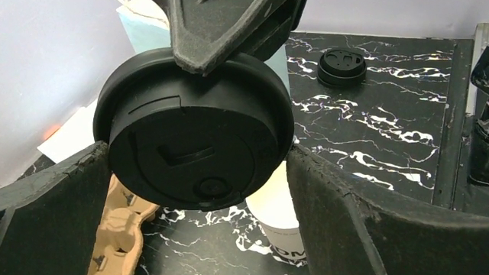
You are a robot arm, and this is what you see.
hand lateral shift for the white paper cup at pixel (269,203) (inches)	3.0 right
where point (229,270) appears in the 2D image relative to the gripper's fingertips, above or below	below
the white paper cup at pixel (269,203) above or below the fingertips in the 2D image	below
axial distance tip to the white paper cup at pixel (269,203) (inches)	2.8
